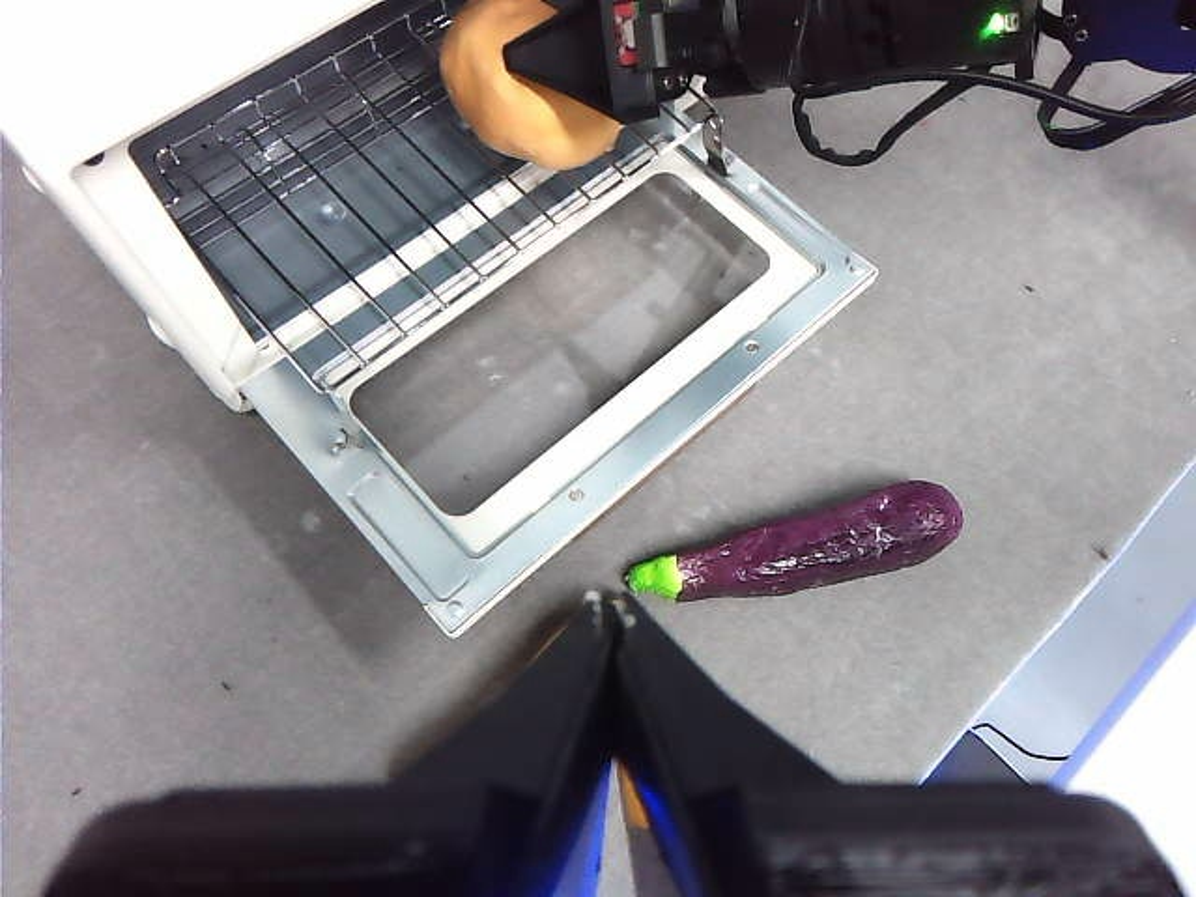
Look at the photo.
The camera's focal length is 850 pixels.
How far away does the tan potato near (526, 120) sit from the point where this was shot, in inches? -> 15.1 in
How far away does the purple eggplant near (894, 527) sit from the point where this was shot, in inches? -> 15.8 in
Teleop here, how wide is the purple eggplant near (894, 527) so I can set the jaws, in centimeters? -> 3.3 cm
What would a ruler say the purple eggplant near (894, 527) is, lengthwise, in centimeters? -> 15.0 cm
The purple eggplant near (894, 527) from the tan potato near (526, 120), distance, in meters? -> 0.254 m
